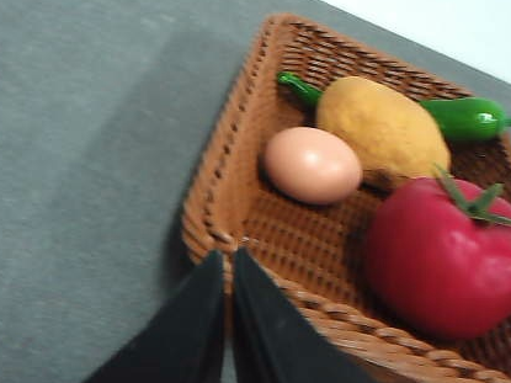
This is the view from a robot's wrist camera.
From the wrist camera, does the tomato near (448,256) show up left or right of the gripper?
right

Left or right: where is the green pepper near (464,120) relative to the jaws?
right

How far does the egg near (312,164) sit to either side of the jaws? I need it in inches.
right by 1.8

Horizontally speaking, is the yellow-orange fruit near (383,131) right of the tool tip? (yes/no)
yes

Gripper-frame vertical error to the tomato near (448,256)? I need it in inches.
down by 2.6

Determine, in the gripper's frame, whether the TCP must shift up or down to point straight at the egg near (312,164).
down

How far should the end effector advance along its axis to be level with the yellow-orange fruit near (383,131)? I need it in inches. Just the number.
8.5

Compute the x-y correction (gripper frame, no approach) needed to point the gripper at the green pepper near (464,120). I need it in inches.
right by 6.5, down by 2.3

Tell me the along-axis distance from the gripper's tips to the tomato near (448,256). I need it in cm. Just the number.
10.6

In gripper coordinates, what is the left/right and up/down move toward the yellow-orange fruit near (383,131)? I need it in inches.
right by 3.7, down by 1.9

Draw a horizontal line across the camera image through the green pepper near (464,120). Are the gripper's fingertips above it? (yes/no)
no

